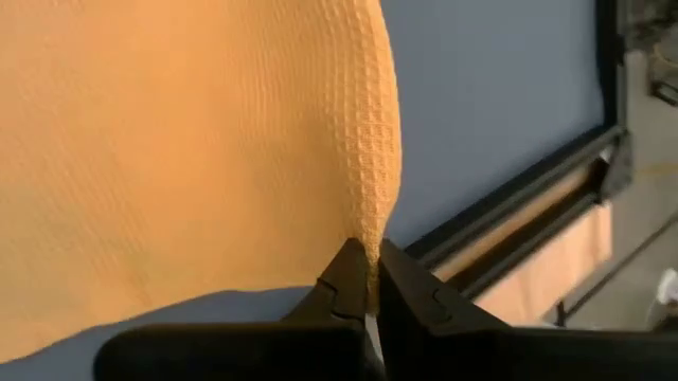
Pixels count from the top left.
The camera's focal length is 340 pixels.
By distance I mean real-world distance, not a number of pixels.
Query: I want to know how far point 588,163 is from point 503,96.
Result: 136 mm.
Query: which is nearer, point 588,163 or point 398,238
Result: Point 398,238.
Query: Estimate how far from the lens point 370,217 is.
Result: 108 mm.
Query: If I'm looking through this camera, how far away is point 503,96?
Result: 291 mm.
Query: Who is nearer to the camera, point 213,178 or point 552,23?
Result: Point 213,178.
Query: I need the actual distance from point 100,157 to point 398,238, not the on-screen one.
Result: 198 mm.
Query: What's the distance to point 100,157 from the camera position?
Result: 145 mm.
